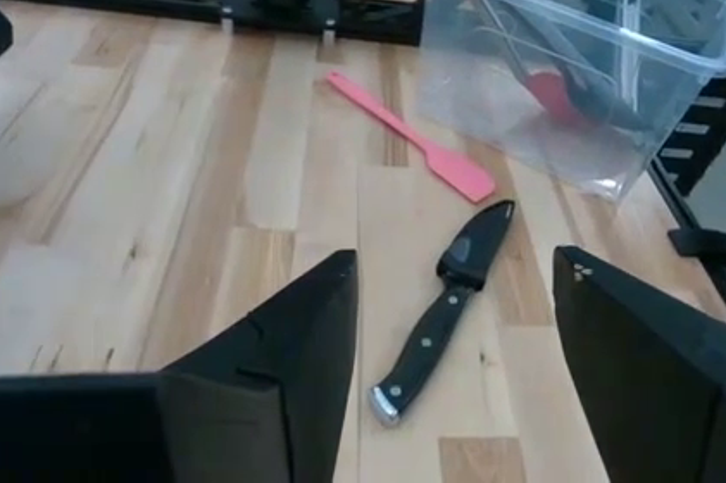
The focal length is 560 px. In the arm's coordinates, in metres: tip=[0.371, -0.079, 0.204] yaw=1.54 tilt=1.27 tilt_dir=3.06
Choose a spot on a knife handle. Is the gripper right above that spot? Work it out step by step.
Knife handle: at (399, 388)
Spot straight below the gripper: below the image
Offset right in the image ~ 0.014 m
Offset up in the image ~ 0.098 m
Image right, in the arm's axes = (cos(yaw), sin(yaw)) = (cos(1.54), sin(1.54)) = (0.031, 1.000)
Image up, in the arm's axes = (-sin(yaw), cos(yaw)) = (-1.000, 0.031)
Move = offset right * image right + offset up * image up = 0.014 * (0.031, 1.000) + 0.098 * (-1.000, 0.031) = (-0.098, 0.017) m
Goal = tip + move = (0.371, -0.079) + (-0.098, 0.017) = (0.273, -0.062) m
Length of the move = sqrt((-0.098)**2 + 0.017**2) = 0.099 m
Lined up (within 0.02 m)? 0.099 >= 0.02, so no
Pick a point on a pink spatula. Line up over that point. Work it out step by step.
Pink spatula: at (452, 166)
Spot straight below the gripper: below the image
Offset right in the image ~ 0.055 m
Offset up in the image ~ 0.310 m
Image right, in the arm's axes = (cos(yaw), sin(yaw)) = (cos(1.54), sin(1.54)) = (0.031, 1.000)
Image up, in the arm's axes = (-sin(yaw), cos(yaw)) = (-1.000, 0.031)
Move = offset right * image right + offset up * image up = 0.055 * (0.031, 1.000) + 0.310 * (-1.000, 0.031) = (-0.308, 0.065) m
Goal = tip + move = (0.371, -0.079) + (-0.308, 0.065) = (0.063, -0.014) m
Length of the move = sqrt((-0.308)**2 + 0.065**2) = 0.315 m
Lined up before the move (within 0.02 m)? 0.315 >= 0.02, so no
